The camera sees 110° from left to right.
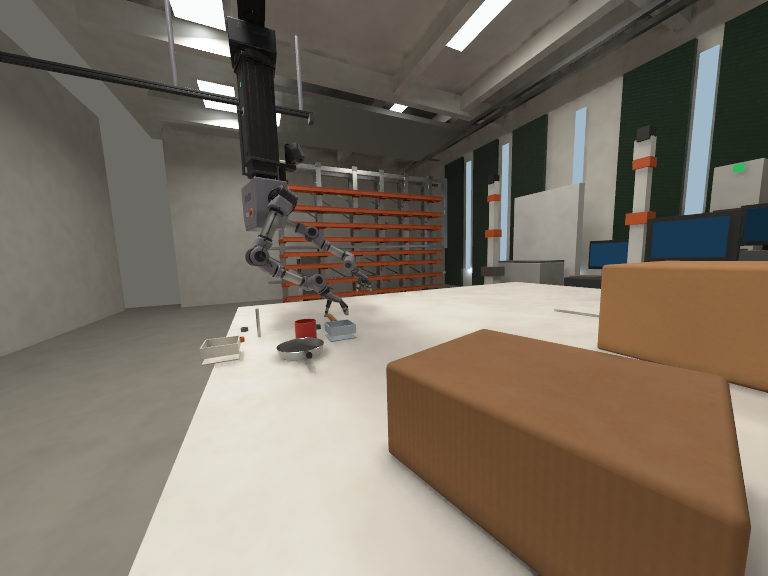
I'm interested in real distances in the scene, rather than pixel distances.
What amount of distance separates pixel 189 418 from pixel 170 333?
11.019 ft

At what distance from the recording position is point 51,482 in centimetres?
152.0

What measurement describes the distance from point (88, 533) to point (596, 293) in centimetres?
357.2

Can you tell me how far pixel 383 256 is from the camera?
6.41 m

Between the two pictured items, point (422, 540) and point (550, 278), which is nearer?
point (422, 540)

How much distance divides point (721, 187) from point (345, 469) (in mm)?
5055

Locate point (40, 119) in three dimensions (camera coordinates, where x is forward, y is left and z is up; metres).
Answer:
(4.733, 6.034, 2.960)

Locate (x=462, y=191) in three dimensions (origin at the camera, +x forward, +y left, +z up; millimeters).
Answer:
(7549, -2199, 2704)

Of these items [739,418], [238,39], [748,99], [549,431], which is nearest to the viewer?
[549,431]

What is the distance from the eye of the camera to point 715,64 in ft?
11.02

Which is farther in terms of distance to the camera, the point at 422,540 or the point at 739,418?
the point at 739,418

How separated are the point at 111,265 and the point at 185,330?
387.2cm

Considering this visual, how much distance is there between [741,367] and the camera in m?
0.71

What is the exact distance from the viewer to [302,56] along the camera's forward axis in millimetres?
4350

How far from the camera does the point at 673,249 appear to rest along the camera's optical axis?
2245mm

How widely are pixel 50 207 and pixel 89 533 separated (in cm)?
636.1

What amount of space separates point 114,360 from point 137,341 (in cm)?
92.9

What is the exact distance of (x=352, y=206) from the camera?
6078 millimetres

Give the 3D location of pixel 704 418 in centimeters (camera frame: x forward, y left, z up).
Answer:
(30.4, -36.2, -14.7)

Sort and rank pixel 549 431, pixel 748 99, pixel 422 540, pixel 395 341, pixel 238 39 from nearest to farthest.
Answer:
pixel 549 431, pixel 422 540, pixel 395 341, pixel 238 39, pixel 748 99

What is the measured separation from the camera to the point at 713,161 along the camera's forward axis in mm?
3405

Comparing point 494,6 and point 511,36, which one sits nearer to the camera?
point 494,6

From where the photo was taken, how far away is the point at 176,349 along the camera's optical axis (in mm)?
3789
